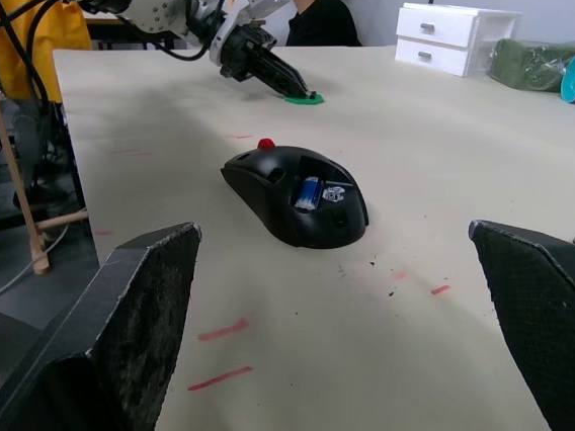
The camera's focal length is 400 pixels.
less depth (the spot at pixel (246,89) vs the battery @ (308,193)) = battery @ (308,193)
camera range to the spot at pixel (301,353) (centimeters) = 14.4
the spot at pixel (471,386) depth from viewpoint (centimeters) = 13.1
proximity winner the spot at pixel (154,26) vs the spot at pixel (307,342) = spot at pixel (307,342)
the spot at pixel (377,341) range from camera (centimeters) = 15.0
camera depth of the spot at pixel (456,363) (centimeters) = 14.1
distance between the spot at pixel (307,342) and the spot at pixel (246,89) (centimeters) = 40.8
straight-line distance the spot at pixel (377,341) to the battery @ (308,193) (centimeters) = 8.9
